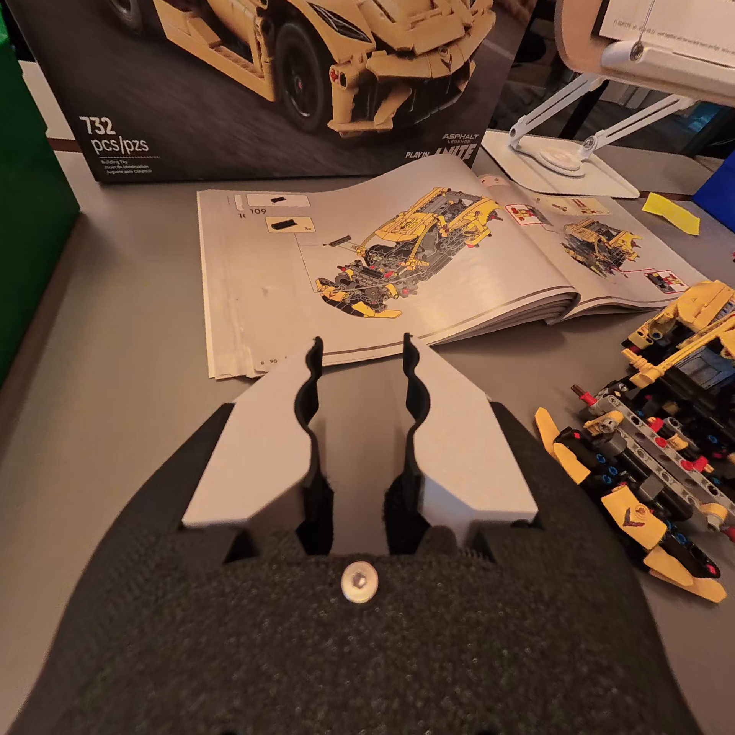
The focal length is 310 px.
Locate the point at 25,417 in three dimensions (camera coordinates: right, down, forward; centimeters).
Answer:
(-16.6, 2.4, 15.0)

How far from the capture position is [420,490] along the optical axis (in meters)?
0.07

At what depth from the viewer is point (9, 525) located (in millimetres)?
128

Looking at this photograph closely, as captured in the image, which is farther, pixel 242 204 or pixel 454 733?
pixel 242 204

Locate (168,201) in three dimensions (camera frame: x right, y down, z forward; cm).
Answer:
(-16.4, -13.7, 25.4)

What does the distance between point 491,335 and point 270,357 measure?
0.17 metres

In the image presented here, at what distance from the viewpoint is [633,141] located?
279.9 centimetres

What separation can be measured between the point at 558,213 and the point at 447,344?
0.902 feet

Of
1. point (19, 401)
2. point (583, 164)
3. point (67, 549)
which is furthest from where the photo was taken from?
point (583, 164)

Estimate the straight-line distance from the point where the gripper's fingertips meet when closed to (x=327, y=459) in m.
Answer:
0.07

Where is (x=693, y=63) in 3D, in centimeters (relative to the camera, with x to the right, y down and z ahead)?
(30.8, -28.7, 29.1)

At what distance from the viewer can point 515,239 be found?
24.5 centimetres

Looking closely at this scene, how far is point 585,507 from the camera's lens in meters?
0.07

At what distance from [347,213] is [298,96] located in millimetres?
94

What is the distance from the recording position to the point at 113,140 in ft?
0.75

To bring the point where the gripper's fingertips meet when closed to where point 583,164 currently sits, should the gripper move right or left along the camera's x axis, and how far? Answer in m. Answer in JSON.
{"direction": "right", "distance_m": 0.335}

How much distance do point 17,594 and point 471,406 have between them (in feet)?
0.60

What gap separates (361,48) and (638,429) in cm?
34.1

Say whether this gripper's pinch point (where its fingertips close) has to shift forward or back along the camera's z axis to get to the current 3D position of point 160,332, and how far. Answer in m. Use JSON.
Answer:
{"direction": "forward", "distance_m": 0.036}

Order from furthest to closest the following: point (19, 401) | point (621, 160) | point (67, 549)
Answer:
point (621, 160)
point (19, 401)
point (67, 549)

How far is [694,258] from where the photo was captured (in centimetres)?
38.1

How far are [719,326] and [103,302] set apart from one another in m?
0.39

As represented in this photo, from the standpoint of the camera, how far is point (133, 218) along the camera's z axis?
236 mm

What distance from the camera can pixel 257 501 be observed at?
6.6 centimetres

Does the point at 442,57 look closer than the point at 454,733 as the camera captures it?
No

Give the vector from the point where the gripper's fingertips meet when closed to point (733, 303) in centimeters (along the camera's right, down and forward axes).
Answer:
(29.8, -3.8, 9.9)

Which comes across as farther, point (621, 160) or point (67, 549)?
point (621, 160)
